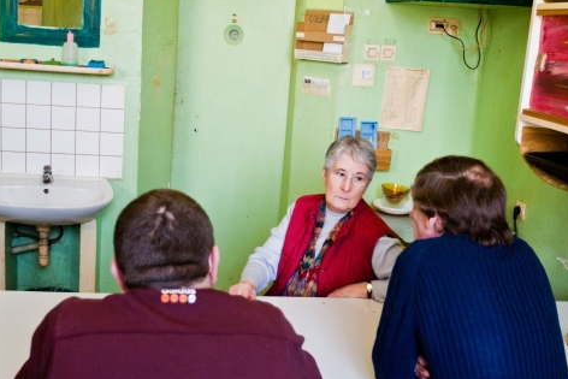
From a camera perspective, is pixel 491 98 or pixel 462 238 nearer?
pixel 462 238

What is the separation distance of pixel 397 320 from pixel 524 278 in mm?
328

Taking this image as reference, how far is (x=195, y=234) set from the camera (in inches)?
56.4

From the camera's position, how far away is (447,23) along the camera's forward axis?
4.11 meters

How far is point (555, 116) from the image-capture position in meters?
2.54

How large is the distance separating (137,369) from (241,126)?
126 inches

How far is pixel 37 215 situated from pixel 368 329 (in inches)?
68.3

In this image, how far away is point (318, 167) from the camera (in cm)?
430

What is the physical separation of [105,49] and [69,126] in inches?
16.8

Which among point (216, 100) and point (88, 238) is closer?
point (88, 238)

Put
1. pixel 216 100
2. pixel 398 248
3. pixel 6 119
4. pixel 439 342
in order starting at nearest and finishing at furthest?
pixel 439 342 → pixel 398 248 → pixel 6 119 → pixel 216 100

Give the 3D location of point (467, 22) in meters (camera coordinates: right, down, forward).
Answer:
(1.02, -0.93, 4.09)

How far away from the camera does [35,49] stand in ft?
11.7

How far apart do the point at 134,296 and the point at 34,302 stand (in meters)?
1.10

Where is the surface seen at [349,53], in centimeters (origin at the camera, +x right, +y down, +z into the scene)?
(37, -76, 411)

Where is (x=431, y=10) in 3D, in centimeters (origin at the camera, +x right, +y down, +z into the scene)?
(82, -100, 409)

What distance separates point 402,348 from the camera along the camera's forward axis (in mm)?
1814

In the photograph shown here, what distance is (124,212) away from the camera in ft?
4.78

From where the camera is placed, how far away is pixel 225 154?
444 cm

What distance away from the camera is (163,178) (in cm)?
434

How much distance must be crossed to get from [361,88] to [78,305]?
300 centimetres

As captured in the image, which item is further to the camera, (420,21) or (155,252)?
(420,21)

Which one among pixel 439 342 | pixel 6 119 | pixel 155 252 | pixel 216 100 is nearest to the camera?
pixel 155 252
